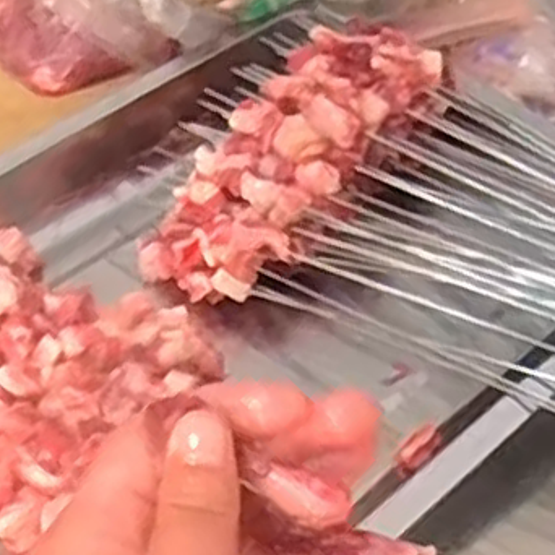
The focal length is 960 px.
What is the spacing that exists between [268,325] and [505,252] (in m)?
0.118

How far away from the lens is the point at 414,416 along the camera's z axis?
0.486m

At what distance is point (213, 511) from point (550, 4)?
476 mm

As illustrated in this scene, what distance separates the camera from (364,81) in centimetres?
44.8

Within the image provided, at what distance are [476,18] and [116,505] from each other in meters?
0.468

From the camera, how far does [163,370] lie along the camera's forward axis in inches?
15.82

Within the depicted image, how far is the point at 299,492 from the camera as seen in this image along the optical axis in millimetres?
230

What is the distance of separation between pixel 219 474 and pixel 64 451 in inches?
5.91

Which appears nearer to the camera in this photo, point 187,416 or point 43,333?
point 187,416

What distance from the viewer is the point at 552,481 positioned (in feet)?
1.672

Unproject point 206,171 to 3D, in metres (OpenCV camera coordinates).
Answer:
(-0.033, -0.050, 0.448)

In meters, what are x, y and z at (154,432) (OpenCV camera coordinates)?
(-0.029, 0.036, 0.222)

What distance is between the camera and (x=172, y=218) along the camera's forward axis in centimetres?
45.6

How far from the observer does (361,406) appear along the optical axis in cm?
24.2

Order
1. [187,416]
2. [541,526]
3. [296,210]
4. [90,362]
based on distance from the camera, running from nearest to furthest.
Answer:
[187,416] → [90,362] → [296,210] → [541,526]

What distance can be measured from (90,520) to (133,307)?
24.0 centimetres

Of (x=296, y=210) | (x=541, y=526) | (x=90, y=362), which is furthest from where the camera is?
(x=541, y=526)

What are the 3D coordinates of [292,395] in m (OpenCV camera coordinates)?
(0.004, 0.029, 0.236)

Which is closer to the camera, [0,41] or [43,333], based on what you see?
[43,333]

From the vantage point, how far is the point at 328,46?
453 millimetres

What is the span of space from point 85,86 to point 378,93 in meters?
0.186

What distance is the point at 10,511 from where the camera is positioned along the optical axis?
1.101ft

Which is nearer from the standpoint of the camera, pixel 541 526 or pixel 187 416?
pixel 187 416
